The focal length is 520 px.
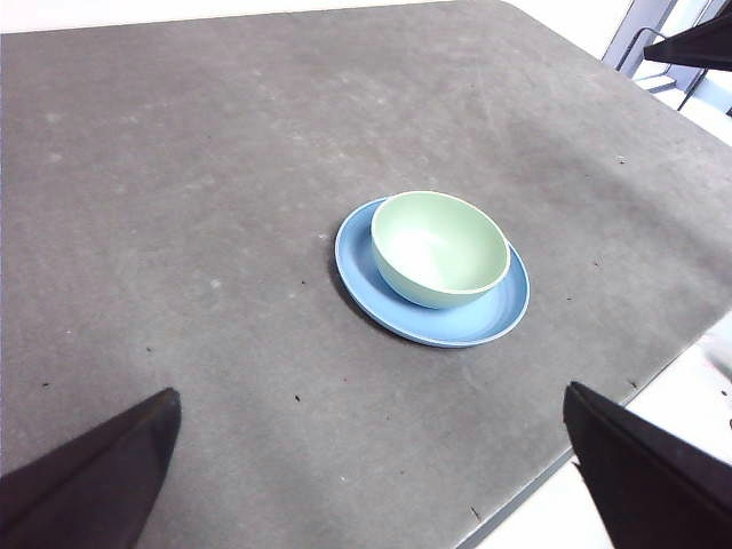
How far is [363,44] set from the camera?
2.834ft

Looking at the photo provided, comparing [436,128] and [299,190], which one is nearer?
[299,190]

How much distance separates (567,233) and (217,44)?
0.56 metres

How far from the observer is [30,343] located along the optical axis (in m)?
0.40

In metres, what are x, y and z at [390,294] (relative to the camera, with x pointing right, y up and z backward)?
(0.015, -0.019, -0.499)

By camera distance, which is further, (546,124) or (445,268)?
(546,124)

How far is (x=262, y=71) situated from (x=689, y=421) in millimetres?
667

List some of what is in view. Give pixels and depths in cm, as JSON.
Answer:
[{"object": "plate", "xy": [501, 310], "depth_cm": 50.8}, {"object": "grey table", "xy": [170, 206], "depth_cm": 52.3}, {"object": "bowl", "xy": [440, 246], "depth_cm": 54.9}]

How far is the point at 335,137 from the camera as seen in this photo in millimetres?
667

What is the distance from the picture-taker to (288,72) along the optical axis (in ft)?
2.45

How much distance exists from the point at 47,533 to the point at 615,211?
0.73 metres

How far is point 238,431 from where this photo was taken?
385 mm

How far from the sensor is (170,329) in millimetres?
429

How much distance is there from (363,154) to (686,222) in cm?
45.1

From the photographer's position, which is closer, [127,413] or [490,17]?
[127,413]

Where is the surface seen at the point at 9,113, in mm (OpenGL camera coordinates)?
(-395, 175, -562)

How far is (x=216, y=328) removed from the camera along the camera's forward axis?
439 millimetres

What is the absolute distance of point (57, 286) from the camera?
43.5 cm
